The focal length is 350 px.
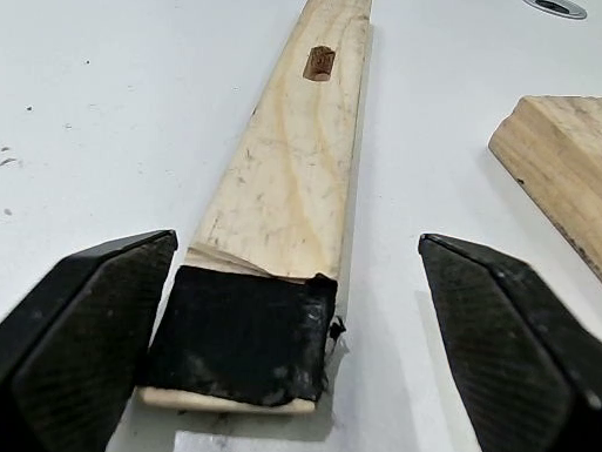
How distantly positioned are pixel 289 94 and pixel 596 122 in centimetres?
12.4

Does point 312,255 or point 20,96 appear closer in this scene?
point 312,255

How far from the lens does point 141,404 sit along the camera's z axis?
3.39 inches

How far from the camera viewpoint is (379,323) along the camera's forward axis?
4.09 inches

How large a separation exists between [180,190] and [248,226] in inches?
1.82

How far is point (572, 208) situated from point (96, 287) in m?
0.154

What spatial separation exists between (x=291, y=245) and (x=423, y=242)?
34mm

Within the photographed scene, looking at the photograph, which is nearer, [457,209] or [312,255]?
[312,255]

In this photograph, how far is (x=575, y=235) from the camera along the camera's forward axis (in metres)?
0.131

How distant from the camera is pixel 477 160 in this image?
16.1 centimetres

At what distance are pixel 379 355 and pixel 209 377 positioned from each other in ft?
0.153

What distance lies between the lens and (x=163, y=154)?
0.142 m

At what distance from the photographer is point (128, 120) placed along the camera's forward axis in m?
0.152

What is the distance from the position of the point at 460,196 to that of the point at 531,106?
0.047 meters

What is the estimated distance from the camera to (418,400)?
0.092 meters

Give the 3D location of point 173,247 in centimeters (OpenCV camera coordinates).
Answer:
(-3.5, 0.6, 9.9)

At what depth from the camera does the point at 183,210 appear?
12.5 cm

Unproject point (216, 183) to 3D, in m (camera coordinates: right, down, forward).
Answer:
(-0.032, -0.016, 0.135)

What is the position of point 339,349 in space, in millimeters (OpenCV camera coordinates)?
(11, 34, 97)

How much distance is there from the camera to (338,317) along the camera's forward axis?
103 millimetres
